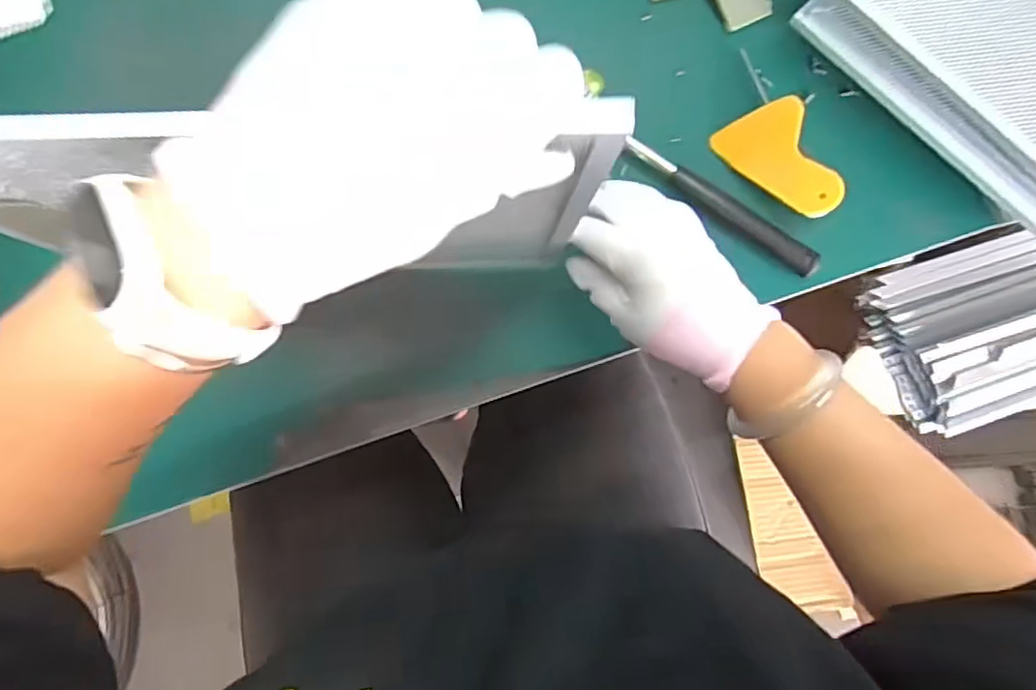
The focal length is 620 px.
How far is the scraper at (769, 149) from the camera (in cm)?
50.5
